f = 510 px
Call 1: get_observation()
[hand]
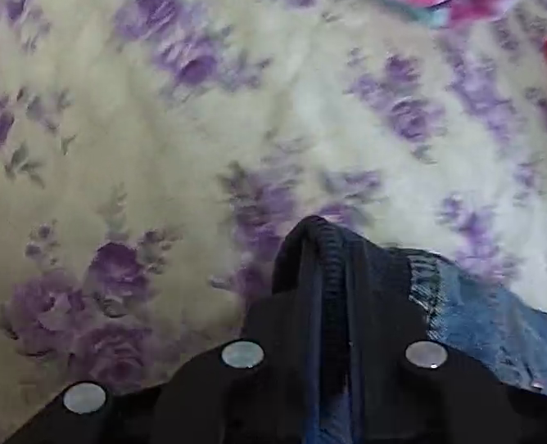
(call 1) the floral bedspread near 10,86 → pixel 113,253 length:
2.3 in.
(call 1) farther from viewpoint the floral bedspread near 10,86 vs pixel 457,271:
Pixel 457,271.
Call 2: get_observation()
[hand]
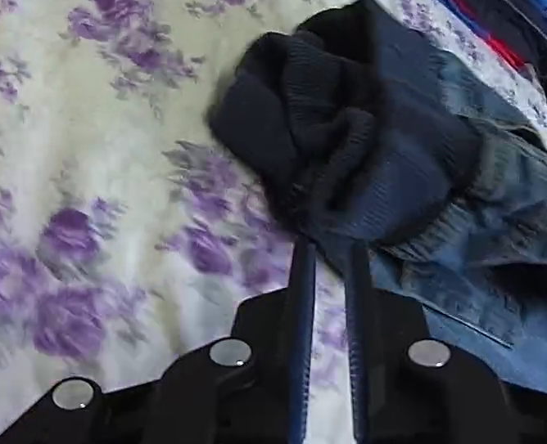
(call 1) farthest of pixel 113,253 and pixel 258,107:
Pixel 258,107.
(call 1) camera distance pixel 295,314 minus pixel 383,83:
-4.2 in.
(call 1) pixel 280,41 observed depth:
7.3 in.
